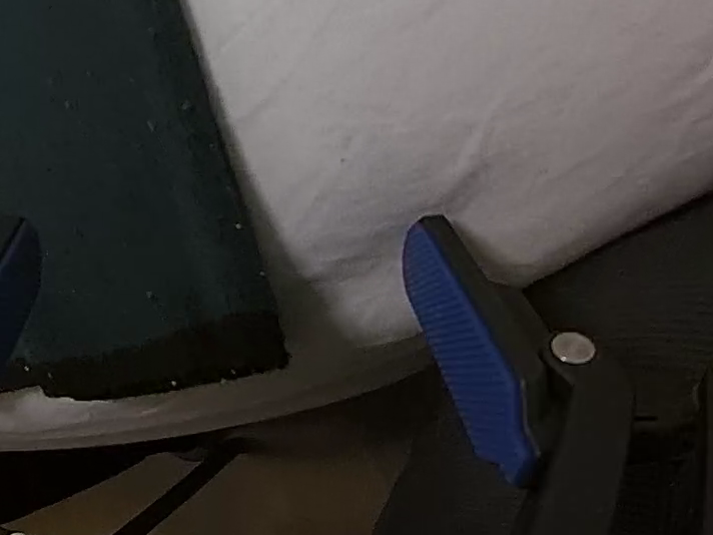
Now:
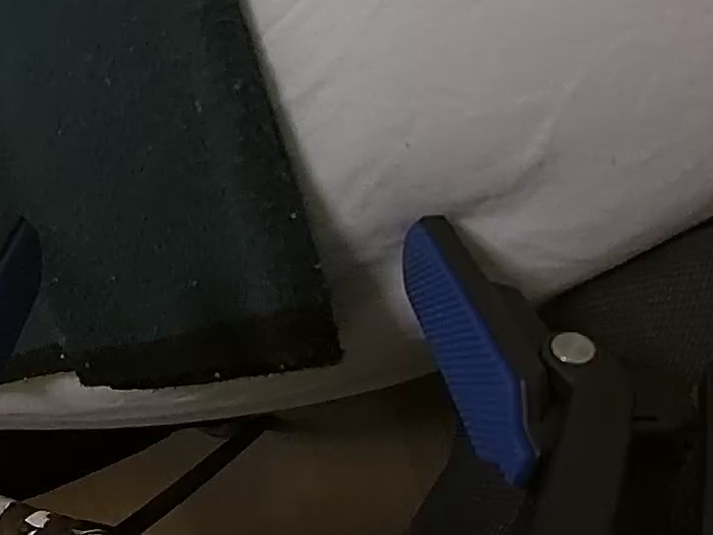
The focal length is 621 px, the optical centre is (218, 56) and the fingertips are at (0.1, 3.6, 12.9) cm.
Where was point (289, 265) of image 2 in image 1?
[237, 274]
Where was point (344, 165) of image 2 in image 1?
[287, 181]
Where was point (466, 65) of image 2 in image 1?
[399, 84]
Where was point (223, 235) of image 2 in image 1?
[174, 252]
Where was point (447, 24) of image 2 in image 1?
[381, 45]
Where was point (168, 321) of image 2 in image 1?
[127, 330]
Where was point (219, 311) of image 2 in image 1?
[174, 319]
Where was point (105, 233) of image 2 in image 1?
[64, 253]
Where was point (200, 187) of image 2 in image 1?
[154, 203]
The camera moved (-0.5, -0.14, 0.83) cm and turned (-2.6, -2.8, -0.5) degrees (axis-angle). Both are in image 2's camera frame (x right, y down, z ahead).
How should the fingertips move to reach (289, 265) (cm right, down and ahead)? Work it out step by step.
Match in image 1: (237, 274)
Lens distortion: too large to triangulate
Estimated depth ≈ 12.8 cm
Right of the camera ≈ 1.5 cm
Down from the camera ≈ 4.5 cm
From the fingertips = (right, down, depth) − fingertips = (1.5, 4.5, 12.8) − (0.1, 3.6, 12.9) = (1.4, 0.9, -0.1) cm
Between the fingers? yes
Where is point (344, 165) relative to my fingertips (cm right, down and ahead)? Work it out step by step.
Match in image 1: (287, 181)
Lens distortion: small
With the camera's turn undone = (287, 181) rotated by (2.6, 2.8, 0.5) degrees = (316, 153)
Shift in x = 316 − 344 = -28 px
Pixels from centre = 316 − 218 = 98 px
Depth = (focal length × move right − pixels from centre × move ahead) ÷ shift = (621 × (-0.5) − 98 × 0.83) ÷ (-28) = (-310.5 − 81.34) ÷ (-28) = -391.84 ÷ (-28) = 14.0 cm
Right of the camera = (x − centre x) × depth ÷ focal length = (344 − 218) × 14.0 ÷ 621 = 2.8 cm
Down from the camera = (y − centre y) × depth ÷ focal length = (165 − 56) × 14.0 ÷ 621 = 2.5 cm
From the fingertips = (right, down, depth) − fingertips = (2.8, 2.5, 14.0) − (0.1, 3.6, 12.9) = (2.7, -1.1, 1.1) cm
Between the fingers? maybe
